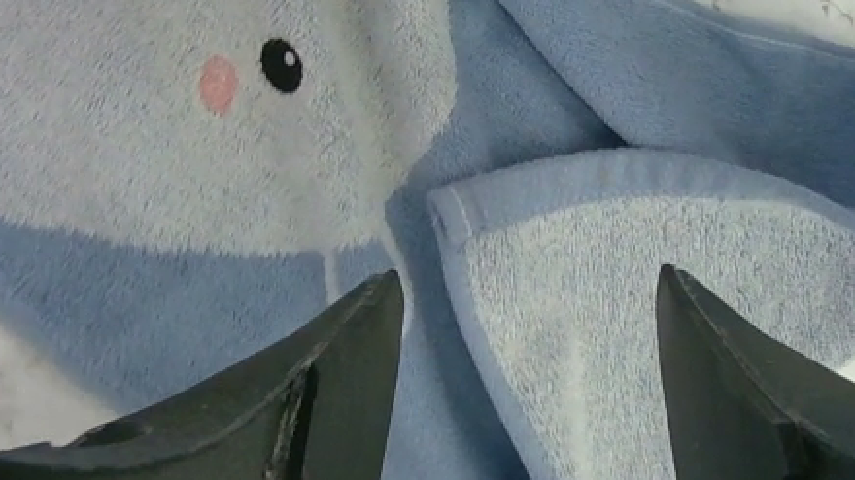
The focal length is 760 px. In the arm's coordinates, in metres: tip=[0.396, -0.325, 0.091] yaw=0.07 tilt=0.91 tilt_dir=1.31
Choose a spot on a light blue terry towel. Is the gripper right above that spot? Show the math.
Light blue terry towel: at (253, 39)
Where the gripper would land: (422, 243)
Offset right in the picture ≈ -0.046 m
Offset up in the picture ≈ 0.056 m
Picture right, in the arm's axes = (cos(yaw), sin(yaw)) = (cos(0.07), sin(0.07)) = (0.998, 0.070)
Picture up, in the arm's axes = (-sin(yaw), cos(yaw)) = (-0.070, 0.998)
Move = offset right × picture right + offset up × picture up = -0.046 × (0.998, 0.070) + 0.056 × (-0.070, 0.998) = (-0.050, 0.053) m
New position = tip + move = (0.396, -0.325) + (-0.050, 0.053) = (0.346, -0.272) m
Distance to move = √((-0.050)² + 0.053²) = 0.073 m
Lined up (within 0.02 m)? 0.073 ≥ 0.02, so no
